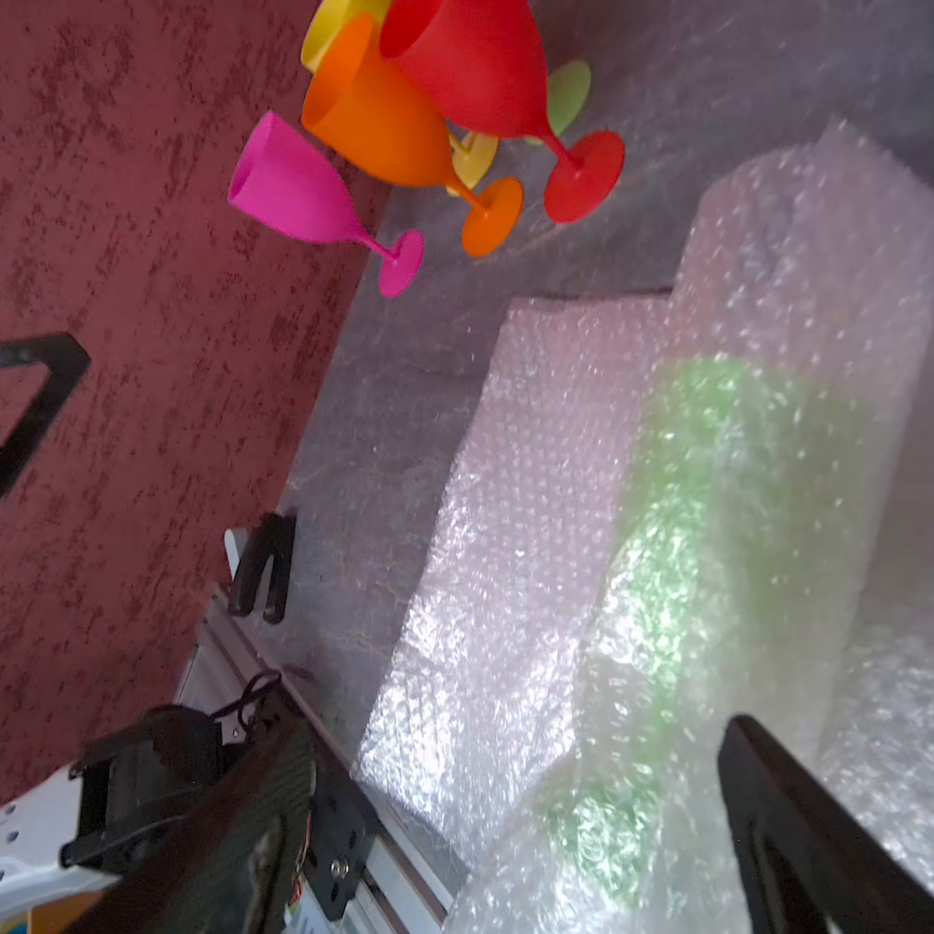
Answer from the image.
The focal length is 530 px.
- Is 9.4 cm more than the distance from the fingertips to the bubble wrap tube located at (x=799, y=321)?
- no
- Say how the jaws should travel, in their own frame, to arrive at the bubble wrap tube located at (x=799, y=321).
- 8.4 cm right, then 5.2 cm up, then 9.2 cm forward
